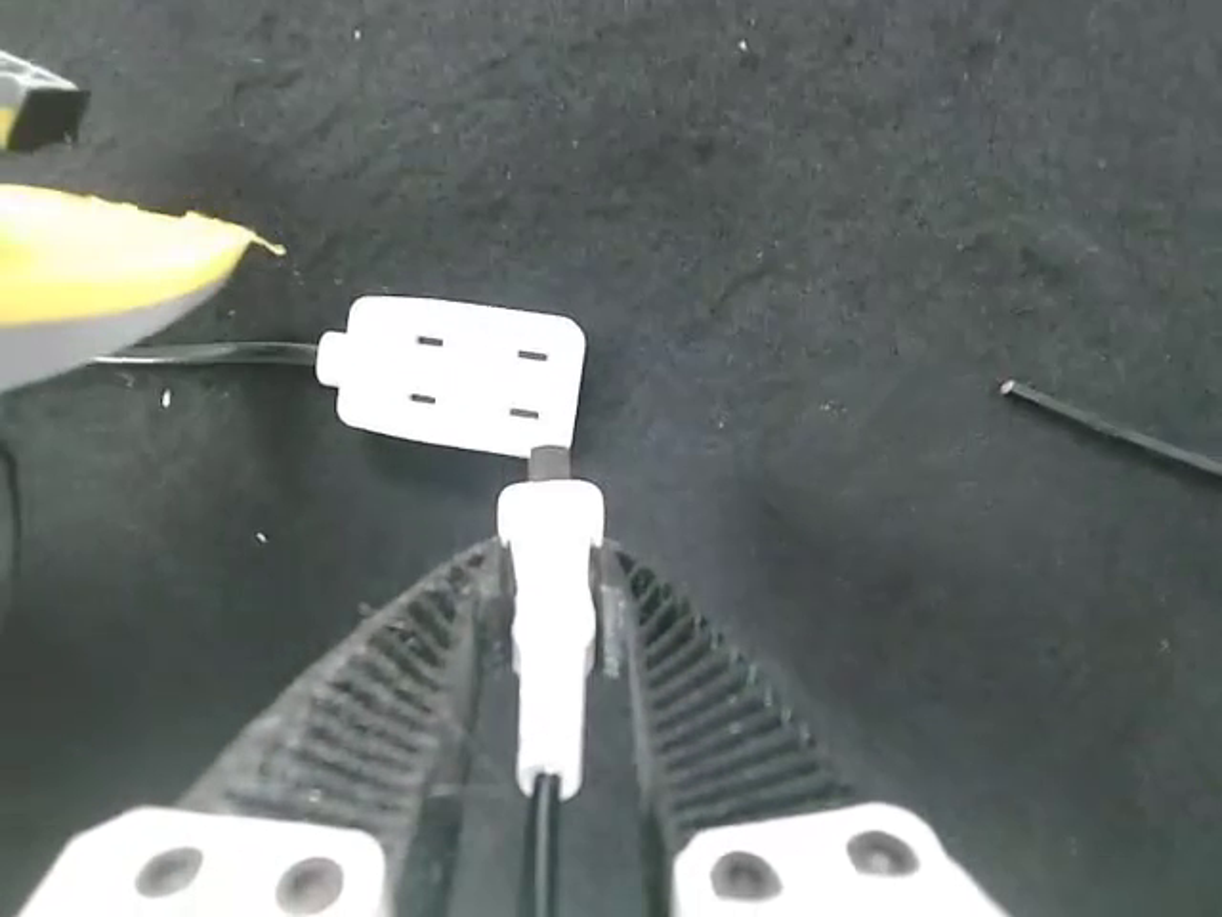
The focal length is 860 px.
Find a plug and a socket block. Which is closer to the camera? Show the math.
Plug: pixel (552, 520), depth ≈ 12.5 cm
Socket block: pixel (453, 371), depth ≈ 17.9 cm
Compare the depths: 12.5 < 17.9
Closer to the camera: plug
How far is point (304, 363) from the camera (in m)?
0.197
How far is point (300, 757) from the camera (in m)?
0.085
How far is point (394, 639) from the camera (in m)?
0.102
